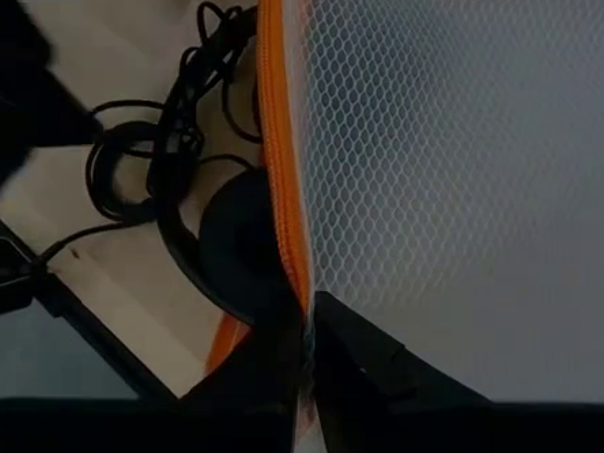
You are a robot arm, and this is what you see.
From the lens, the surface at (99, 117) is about 26cm away.
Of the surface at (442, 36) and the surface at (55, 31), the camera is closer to the surface at (442, 36).
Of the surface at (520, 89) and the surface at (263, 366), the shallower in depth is the surface at (263, 366).
